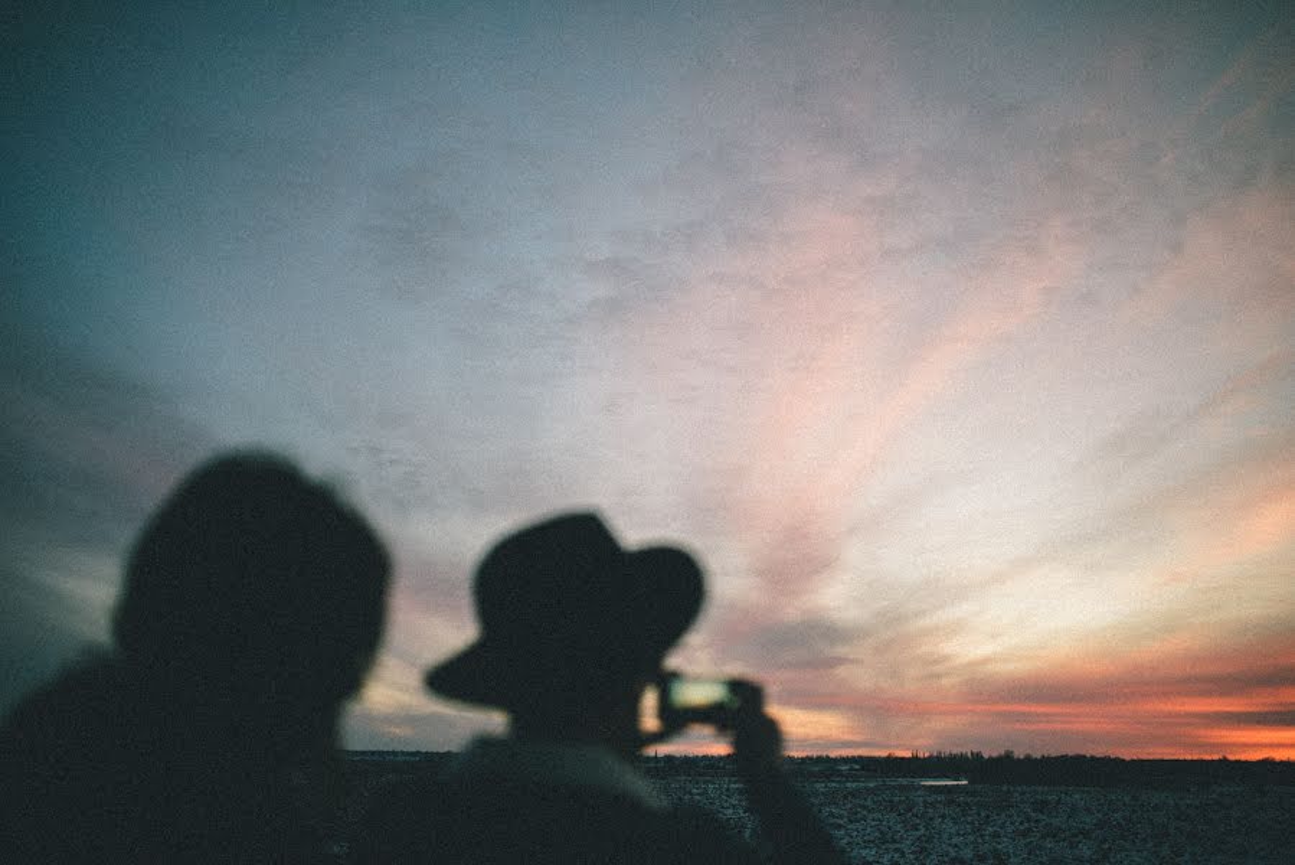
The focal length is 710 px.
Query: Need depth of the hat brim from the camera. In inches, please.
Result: 34.8 in.
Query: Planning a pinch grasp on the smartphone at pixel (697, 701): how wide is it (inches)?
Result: 2.4 in.
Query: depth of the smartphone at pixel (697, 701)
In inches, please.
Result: 38.2 in.
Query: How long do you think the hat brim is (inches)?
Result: 14.2 in.
